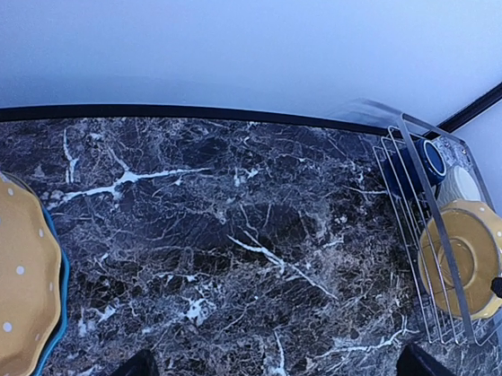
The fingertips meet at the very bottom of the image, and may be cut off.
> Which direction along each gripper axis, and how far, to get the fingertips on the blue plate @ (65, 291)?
It's 17 centimetres to the left, 6 centimetres down and 9 centimetres forward.
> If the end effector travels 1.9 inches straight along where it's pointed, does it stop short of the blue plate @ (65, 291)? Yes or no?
yes
